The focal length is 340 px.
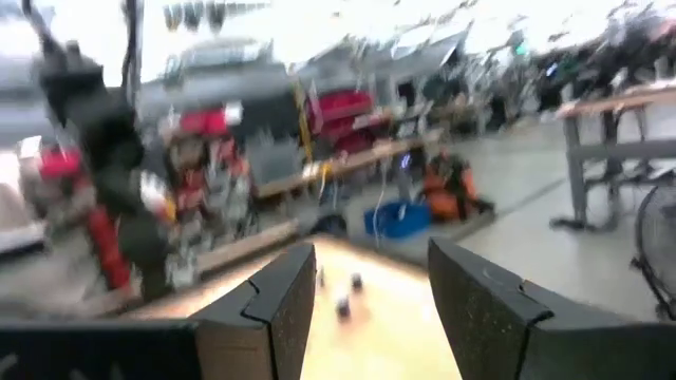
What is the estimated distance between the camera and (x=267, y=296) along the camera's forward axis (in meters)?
0.065

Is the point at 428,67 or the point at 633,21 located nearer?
the point at 633,21

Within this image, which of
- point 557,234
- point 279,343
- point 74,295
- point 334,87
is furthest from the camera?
point 334,87

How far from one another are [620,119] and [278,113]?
3.600m

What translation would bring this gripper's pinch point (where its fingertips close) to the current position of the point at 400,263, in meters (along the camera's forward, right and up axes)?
(0.470, 0.093, -0.103)

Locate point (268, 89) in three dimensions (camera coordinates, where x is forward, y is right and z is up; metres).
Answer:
(4.892, -1.023, 1.479)

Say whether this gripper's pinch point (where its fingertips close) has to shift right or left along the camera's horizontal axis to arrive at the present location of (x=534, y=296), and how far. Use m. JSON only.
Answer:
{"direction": "right", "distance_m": 0.028}

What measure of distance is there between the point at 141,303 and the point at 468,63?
18.854ft

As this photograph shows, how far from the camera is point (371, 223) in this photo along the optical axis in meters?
3.030

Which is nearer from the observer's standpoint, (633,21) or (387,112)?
(633,21)

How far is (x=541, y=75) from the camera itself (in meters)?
5.399

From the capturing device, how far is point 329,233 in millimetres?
800

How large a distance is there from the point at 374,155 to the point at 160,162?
2587 millimetres

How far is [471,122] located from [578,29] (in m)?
1.859

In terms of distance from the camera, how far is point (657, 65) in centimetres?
228.0

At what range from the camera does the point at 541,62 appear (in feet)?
17.637

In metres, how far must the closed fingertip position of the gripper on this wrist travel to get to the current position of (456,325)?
0.034

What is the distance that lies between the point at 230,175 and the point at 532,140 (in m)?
4.769

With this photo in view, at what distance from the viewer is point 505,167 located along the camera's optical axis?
432.8cm

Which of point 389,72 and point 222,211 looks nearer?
point 222,211

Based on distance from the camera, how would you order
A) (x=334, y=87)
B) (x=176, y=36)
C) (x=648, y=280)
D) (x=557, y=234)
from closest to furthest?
(x=648, y=280) → (x=557, y=234) → (x=176, y=36) → (x=334, y=87)

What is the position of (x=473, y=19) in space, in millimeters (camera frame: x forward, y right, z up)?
(5267, 2085, 2689)

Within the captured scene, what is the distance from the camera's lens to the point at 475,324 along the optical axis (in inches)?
3.00

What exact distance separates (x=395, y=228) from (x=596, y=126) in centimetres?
165.6

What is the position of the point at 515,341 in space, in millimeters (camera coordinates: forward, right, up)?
(62, 32, -27)

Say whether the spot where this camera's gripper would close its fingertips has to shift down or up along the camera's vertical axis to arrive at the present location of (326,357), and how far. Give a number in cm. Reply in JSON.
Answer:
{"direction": "down", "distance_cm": 17.8}

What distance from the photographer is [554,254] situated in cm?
205.0
